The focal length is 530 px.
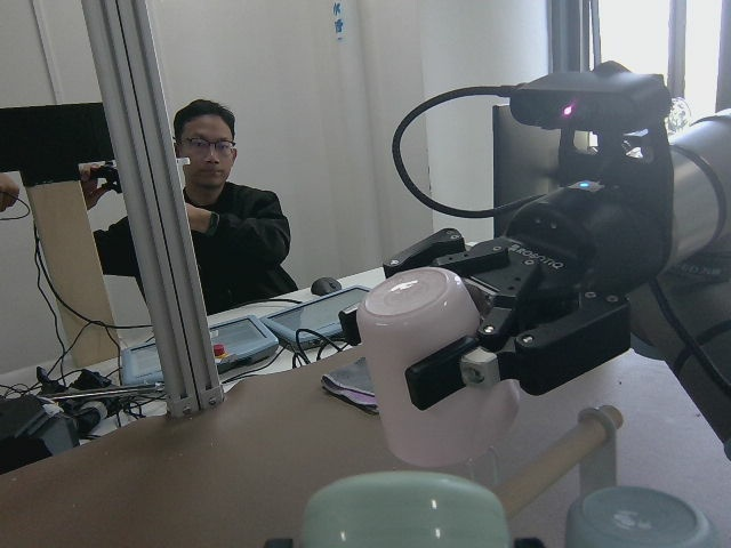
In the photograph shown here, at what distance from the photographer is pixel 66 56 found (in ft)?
7.256

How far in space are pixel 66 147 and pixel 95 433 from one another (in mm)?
586

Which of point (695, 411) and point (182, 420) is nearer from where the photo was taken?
point (695, 411)

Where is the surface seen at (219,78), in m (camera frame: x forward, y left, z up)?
(2.583, 0.711, 0.968)

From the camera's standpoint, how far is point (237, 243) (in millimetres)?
1507

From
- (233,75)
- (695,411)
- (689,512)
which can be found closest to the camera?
(689,512)

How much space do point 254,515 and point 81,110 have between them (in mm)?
955

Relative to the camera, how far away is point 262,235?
153.2 centimetres

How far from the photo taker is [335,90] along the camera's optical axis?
2788mm

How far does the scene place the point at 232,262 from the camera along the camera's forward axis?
1.549 meters

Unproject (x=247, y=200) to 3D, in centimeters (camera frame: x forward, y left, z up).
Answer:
(166.8, 37.3, 24.1)

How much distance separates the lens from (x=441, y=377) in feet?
0.797

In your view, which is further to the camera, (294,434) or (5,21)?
(5,21)

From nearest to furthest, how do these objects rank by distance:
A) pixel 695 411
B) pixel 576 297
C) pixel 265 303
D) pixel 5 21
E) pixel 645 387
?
pixel 576 297
pixel 695 411
pixel 645 387
pixel 265 303
pixel 5 21

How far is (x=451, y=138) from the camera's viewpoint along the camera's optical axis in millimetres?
2577

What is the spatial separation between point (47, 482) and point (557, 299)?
1.876 ft

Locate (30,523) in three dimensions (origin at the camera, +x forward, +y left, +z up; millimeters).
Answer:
(505, 322, -236)

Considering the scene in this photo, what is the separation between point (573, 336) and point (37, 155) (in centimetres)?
114.5

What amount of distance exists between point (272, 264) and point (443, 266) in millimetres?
1330

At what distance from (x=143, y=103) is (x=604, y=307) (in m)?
0.537

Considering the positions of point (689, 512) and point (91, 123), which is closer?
point (689, 512)

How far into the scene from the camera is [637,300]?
34.7cm

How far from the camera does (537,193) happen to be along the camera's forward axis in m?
1.117
